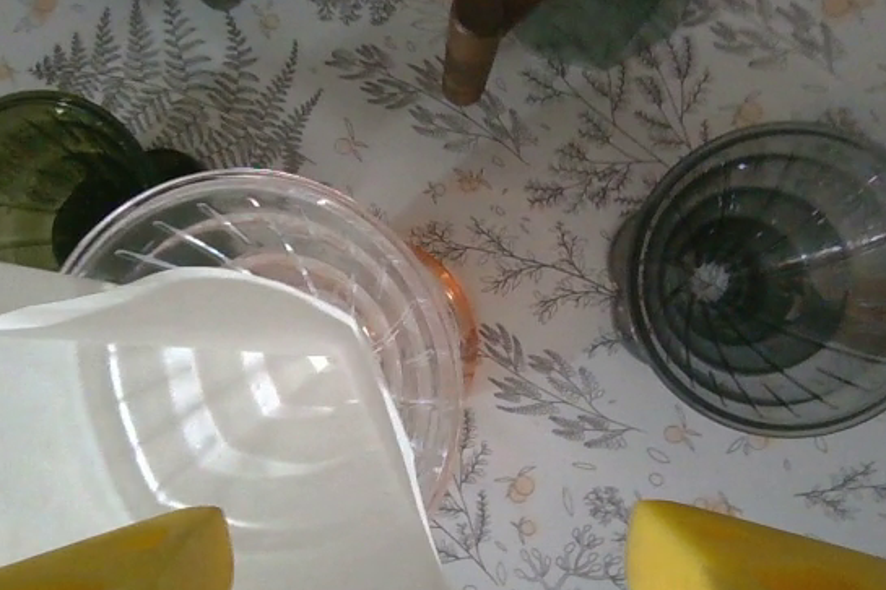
1. Tell me the gap between the fingertips and the white paper coffee filter at pixel x=138, y=425. In m, please. Leave out the unit.
0.105
2. left or right of the jaws: the green dripper at pixel x=10, y=197
left
3. how far left-right is the wooden handle at pixel x=482, y=17 relative to the hand
In m, please. Leave out the unit. Positive means right.
+0.020
